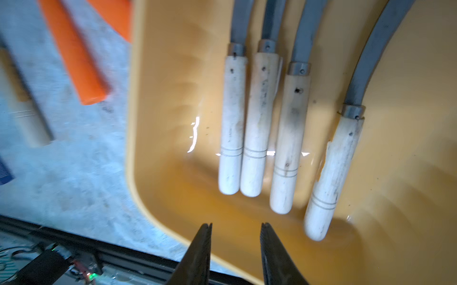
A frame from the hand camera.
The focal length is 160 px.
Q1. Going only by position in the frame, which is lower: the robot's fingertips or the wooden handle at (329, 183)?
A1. the robot's fingertips

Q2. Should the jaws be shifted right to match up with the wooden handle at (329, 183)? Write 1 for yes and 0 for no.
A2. 1

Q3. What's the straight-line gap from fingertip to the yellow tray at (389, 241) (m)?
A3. ~0.158 metres

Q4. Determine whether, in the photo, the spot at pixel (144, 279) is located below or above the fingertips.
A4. below

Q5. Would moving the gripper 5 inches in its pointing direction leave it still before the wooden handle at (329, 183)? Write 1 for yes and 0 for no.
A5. 0

